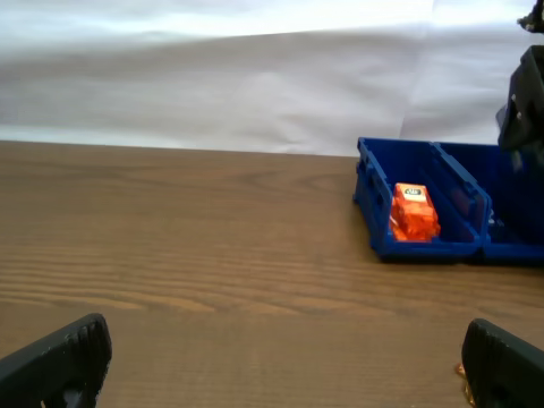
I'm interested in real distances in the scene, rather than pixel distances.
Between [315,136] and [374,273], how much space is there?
0.306 m

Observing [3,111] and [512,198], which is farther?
[3,111]

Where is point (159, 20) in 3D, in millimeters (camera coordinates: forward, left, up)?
(537, 164, 267)

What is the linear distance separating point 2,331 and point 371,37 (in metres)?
0.559

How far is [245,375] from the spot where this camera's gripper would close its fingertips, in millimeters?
205

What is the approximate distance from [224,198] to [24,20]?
0.402 metres

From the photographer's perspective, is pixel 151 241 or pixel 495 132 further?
pixel 495 132

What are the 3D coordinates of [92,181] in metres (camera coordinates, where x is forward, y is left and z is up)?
(0.524, 0.255, 0.031)

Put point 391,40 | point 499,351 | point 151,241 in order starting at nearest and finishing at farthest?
1. point 499,351
2. point 151,241
3. point 391,40

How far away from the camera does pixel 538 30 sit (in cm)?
33.0

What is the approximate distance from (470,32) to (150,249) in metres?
0.535

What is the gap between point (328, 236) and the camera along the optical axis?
437mm

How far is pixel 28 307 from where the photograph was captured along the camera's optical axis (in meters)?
0.326

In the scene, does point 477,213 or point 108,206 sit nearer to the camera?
point 477,213

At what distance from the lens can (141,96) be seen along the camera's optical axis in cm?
59.5

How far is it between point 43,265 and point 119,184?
0.174 m

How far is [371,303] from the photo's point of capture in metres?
0.347

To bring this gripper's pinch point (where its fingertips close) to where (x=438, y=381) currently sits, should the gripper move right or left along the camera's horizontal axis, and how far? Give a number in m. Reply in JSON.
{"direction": "right", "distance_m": 0.125}

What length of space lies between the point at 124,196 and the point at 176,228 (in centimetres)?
10.9

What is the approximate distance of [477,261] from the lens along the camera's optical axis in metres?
0.402

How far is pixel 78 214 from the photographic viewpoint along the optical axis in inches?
17.82

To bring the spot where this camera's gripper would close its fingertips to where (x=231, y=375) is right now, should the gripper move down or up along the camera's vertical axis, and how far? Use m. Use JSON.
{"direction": "down", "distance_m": 0.094}

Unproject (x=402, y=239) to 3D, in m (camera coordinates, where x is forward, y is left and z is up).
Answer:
(0.394, -0.142, -0.039)

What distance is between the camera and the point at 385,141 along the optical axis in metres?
0.474

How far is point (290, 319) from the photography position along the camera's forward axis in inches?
12.86

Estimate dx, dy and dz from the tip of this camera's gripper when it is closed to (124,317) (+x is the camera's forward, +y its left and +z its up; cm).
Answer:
(22.4, 13.0, -6.3)

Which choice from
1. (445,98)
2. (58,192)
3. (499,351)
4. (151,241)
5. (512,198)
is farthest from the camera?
(445,98)
